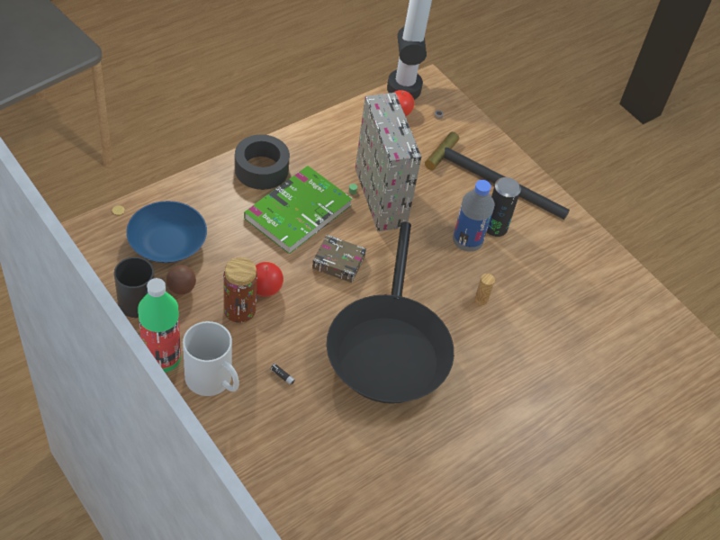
(1) how far away is point (406, 61) from point (543, 153)
Measure in m. Roughly is fine. Answer in JSON.
Solution: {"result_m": 1.3}
(2) Find the distance between the cylinder at (484, 289) and the jar at (239, 290). Measure in m. Roughly is fine. Answer in JSON.
Solution: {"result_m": 0.5}
(3) Distance of the cylinder at (484, 289) from the lens in m? Roughly is fine. Answer in JSON.
Solution: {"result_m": 2.1}
